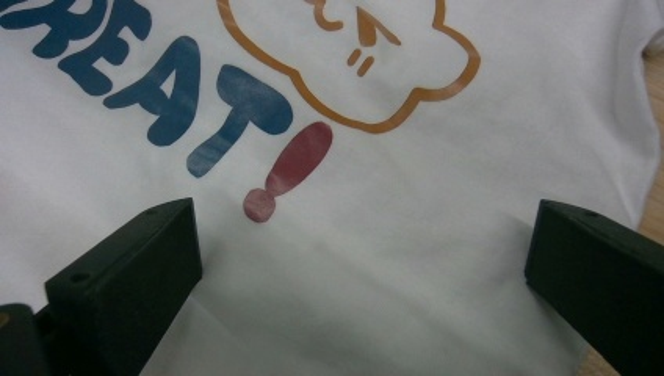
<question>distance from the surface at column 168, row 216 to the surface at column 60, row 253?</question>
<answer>about 2.1 in</answer>
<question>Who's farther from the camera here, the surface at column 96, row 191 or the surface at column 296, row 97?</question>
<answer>the surface at column 296, row 97</answer>
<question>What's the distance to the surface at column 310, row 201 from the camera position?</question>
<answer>about 4.6 in</answer>
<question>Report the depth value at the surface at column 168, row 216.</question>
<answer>about 3.1 in</answer>
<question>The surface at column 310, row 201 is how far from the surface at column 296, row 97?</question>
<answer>about 2.0 in</answer>
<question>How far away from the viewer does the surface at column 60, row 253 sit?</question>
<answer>about 4.1 in</answer>
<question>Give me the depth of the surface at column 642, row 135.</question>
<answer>about 4.8 in</answer>
